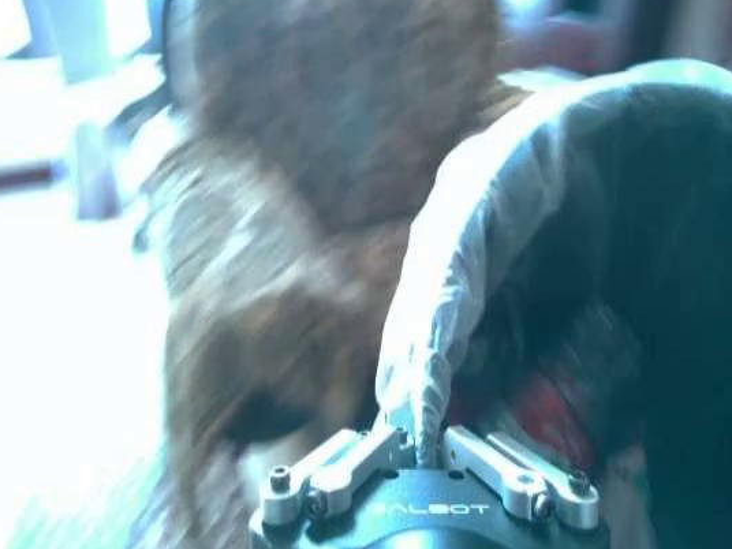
point (566,48) distance to camera: 2.1m.
farther from lens, point (534,60) or point (378,223): Point (534,60).
nearest pick (point (713,6), point (393,171)): Point (393,171).
point-to-point distance point (534,60)–point (389,167): 1.6m.
